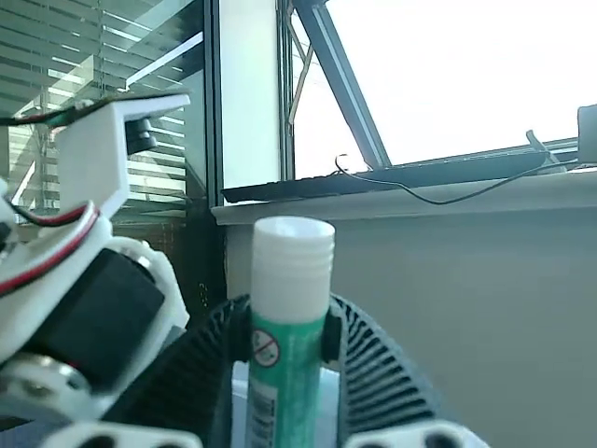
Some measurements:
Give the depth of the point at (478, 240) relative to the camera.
Maybe 41.2 centimeters.
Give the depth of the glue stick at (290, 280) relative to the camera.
Maybe 10.5 centimeters.
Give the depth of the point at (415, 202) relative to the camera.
Maybe 42.8 centimeters.
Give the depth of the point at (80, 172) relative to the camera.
Maybe 14.3 centimeters.
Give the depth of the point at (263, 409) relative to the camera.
Maybe 11.6 centimeters.
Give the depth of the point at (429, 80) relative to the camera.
Maybe 84.7 centimeters.
